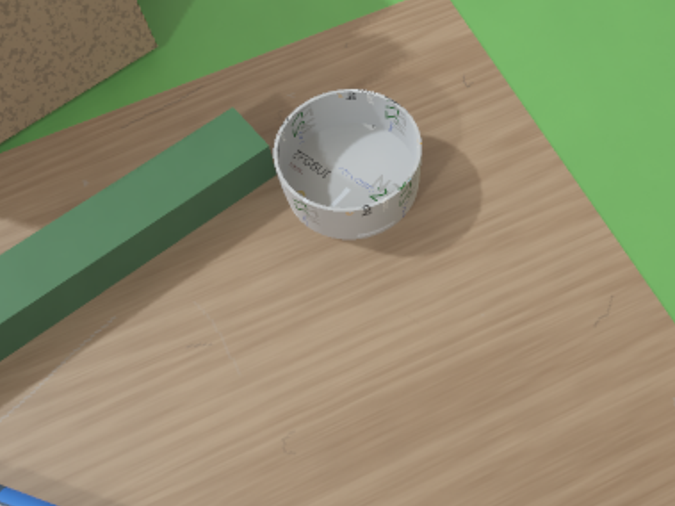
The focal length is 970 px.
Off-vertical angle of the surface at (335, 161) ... 90°
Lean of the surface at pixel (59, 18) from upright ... 12°
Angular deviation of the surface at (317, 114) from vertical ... 3°
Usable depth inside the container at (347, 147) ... 1.6 cm
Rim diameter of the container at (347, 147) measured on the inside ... 4.5 cm
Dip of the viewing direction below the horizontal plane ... 61°
